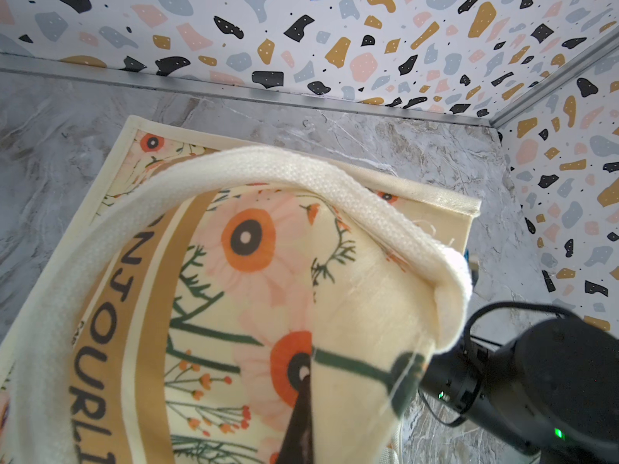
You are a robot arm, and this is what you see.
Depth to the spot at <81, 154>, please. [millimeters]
346

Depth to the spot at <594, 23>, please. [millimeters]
485

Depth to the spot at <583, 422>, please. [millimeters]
120

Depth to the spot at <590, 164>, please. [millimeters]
584

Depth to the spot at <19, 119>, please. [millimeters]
334

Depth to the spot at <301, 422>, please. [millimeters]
68

